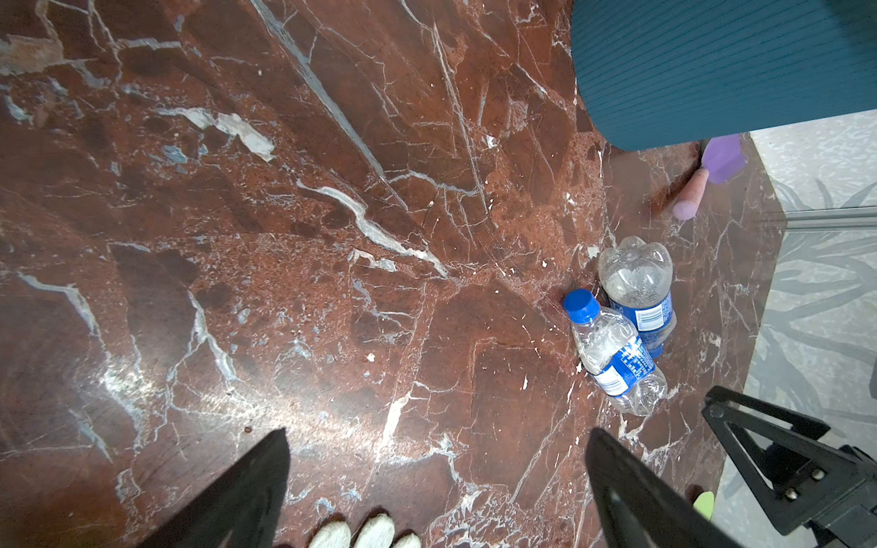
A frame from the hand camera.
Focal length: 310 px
Question: Is the blue-labelled bottle at pixel column 616, row 360 to the gripper's left or to its right? Tell me briefly.
Answer: Pretty sure it's right.

Question: How far does the camera sit from the blue-labelled bottle at pixel column 616, row 360? In centimetres, please. No need to be exact. Tell me briefly.
Answer: Roughly 32 cm.

